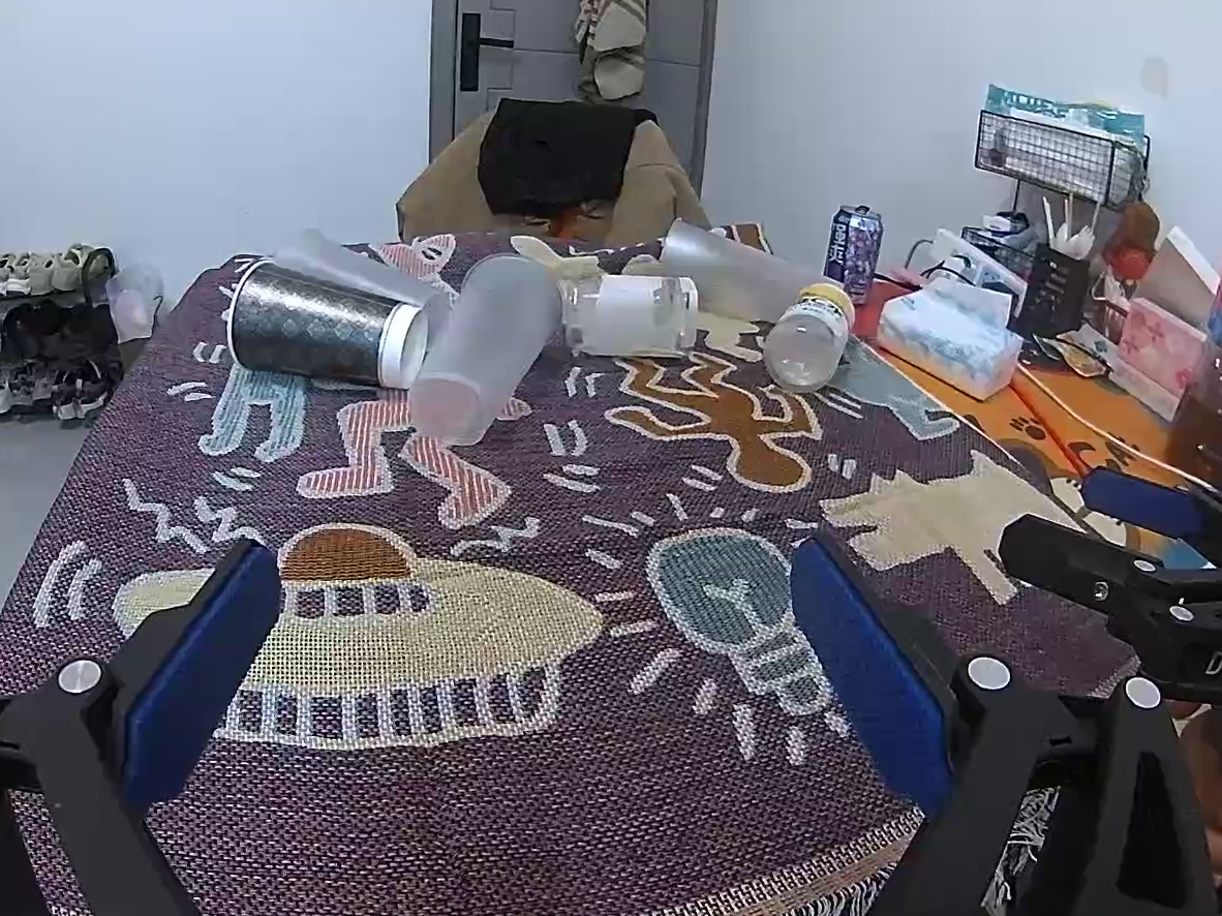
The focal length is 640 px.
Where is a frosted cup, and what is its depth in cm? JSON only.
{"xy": [507, 310], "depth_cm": 46.1}
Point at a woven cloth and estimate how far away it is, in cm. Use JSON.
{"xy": [535, 753], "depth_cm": 21.3}
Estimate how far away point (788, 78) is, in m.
1.486
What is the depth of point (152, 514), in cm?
30.6
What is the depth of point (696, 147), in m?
1.980
